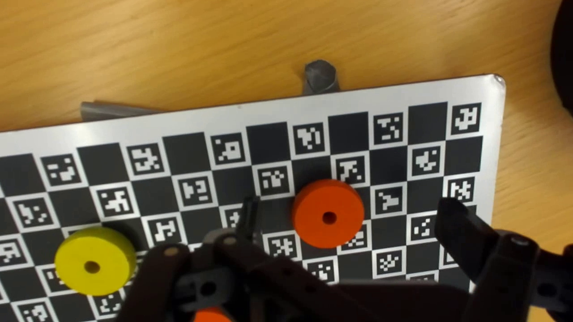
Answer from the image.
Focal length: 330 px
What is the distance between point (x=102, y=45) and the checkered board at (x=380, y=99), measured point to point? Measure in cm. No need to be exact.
14 cm
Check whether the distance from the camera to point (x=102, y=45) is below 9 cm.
nope
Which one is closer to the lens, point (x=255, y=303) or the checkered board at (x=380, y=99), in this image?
point (x=255, y=303)
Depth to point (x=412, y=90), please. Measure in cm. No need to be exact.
16 cm
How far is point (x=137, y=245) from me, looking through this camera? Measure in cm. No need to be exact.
17 cm
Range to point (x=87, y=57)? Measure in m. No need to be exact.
0.16 m
